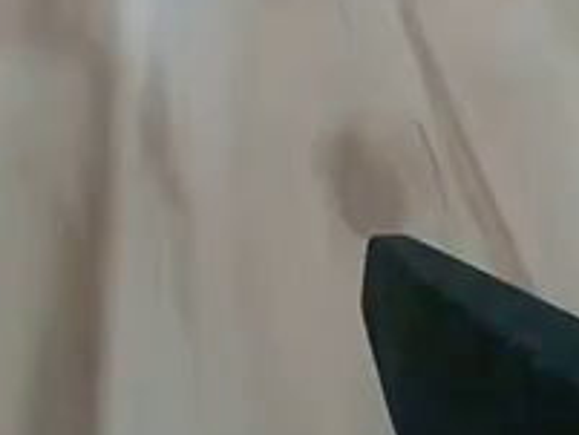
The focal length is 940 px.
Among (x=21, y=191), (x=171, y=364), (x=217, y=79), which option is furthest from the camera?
(x=217, y=79)

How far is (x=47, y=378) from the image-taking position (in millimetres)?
194

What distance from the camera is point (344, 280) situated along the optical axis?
0.224 meters

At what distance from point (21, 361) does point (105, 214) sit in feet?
0.154

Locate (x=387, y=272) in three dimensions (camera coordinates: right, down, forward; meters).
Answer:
(0.010, 0.006, 0.106)

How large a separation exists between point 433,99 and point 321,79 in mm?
32

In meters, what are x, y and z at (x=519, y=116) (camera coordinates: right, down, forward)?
(0.062, -0.029, 0.275)

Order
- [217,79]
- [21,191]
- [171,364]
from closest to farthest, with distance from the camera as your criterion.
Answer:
1. [171,364]
2. [21,191]
3. [217,79]

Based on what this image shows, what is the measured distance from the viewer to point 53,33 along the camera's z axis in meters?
0.279

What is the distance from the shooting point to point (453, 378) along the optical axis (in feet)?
0.303

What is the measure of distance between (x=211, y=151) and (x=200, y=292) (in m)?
0.048

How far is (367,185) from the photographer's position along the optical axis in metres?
0.247

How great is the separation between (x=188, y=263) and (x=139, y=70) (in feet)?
0.250

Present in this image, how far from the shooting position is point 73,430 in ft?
0.611

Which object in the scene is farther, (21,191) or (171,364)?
(21,191)

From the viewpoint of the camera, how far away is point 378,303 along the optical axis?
0.108m

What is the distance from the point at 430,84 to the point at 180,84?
0.072 meters

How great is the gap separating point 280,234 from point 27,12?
11.8 cm

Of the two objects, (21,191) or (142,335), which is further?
(21,191)

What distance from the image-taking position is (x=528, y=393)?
0.268ft

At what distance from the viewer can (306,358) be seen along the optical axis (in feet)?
0.681

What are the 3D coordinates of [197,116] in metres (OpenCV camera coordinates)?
(-0.026, -0.028, 0.259)
